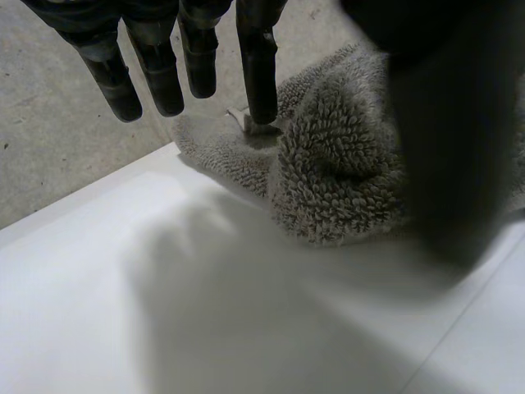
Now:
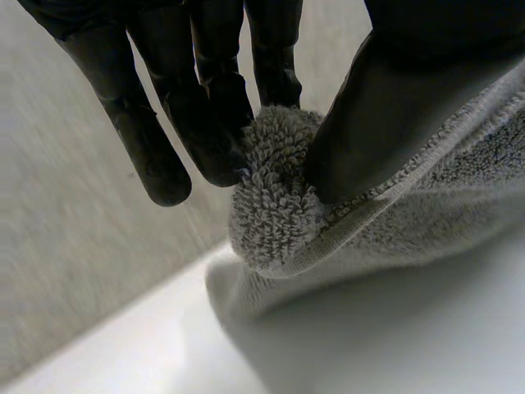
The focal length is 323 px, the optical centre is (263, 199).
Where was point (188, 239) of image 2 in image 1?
[147, 124]
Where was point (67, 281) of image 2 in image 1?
[4, 153]
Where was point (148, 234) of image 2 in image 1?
[100, 112]
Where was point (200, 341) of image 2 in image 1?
[150, 210]
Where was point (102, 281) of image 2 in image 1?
[47, 158]
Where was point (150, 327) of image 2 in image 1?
[99, 203]
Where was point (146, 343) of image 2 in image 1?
[92, 216]
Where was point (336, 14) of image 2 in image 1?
out of view
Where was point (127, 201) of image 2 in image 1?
[74, 70]
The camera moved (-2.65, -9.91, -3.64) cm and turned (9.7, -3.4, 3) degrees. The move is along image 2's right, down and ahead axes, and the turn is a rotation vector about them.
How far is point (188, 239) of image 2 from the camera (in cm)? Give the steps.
Match in image 1: (147, 124)
Lens distortion: small
Corrected for the turn = (147, 124) rotated by (-9.7, 3.4, -3) degrees = (168, 186)
Shift in y = 186 - 239 = -53 px
Pixels from centre = 186 - 199 = -13 px
Depth = (focal length · move down - pixels from centre · move ahead) / shift = (323 · (-9.91) - (-13) · (-3.64)) / (-53) = (-3200.93 - 47.32) / (-53) = -3248.25 / (-53) = 61.3 cm
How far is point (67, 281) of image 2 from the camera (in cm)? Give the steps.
Match in image 1: (4, 153)
Lens distortion: small
Corrected for the turn = (4, 153) rotated by (-9.7, 3.4, -3) degrees = (35, 221)
Shift in y = 221 - 281 = -60 px
Pixels from centre = 221 - 199 = 22 px
Depth = (focal length · move down - pixels from centre · move ahead) / shift = (323 · (-9.91) - 22 · (-3.64)) / (-60) = (-3200.93 - (-80.08)) / (-60) = -3120.85 / (-60) = 52.0 cm
